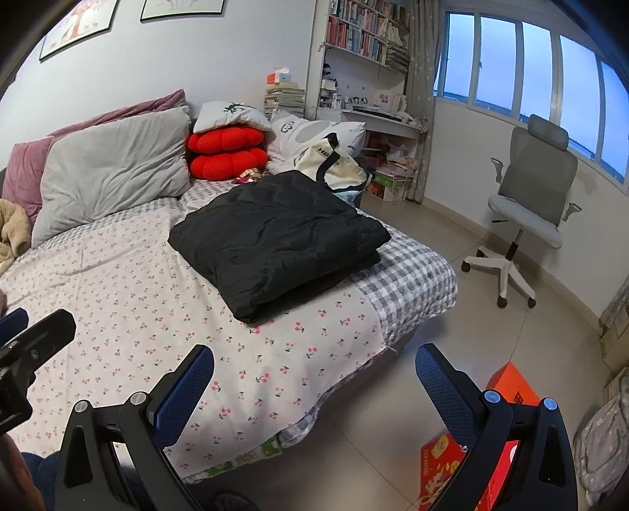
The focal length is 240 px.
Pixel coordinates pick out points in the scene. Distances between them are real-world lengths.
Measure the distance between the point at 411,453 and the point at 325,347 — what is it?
543 millimetres

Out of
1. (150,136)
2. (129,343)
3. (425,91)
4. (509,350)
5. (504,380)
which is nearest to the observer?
(129,343)

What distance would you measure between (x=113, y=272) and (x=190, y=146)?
766 millimetres

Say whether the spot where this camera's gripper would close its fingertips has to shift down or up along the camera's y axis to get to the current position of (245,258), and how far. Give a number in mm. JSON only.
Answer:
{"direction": "up", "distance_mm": 63}

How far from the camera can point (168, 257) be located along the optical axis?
0.53 m

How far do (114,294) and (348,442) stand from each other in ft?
2.42

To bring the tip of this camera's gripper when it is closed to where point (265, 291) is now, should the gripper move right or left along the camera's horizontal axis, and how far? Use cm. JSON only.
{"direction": "left", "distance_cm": 7.7}

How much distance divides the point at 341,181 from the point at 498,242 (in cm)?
212.3

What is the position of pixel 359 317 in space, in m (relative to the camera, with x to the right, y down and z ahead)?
(0.089, 0.084, 0.474)

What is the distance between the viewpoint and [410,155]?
2304mm

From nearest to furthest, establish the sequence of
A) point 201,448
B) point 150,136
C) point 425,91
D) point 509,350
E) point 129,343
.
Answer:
point 201,448 → point 129,343 → point 150,136 → point 509,350 → point 425,91

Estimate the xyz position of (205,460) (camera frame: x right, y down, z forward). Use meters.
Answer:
(-0.148, 0.250, 0.230)

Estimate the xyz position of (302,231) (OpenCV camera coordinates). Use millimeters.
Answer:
(-22, -77, 430)

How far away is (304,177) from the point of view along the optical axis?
0.53m

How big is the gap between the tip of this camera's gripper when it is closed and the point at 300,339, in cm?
28.2

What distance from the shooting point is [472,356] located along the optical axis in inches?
35.53

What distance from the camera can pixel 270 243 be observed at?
0.40 metres

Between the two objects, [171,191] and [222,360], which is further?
[171,191]

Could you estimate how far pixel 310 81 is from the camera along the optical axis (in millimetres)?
1344

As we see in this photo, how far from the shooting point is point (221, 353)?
0.36 m

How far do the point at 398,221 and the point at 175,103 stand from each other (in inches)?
73.55

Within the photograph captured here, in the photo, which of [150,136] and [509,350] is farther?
[509,350]

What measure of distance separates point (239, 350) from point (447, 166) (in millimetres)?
2776

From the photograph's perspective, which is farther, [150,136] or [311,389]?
[150,136]

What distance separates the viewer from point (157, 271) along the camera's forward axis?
0.49m

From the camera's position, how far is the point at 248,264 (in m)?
0.38

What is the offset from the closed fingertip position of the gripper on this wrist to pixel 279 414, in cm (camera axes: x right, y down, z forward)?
(-5.2, 16.4, 17.7)
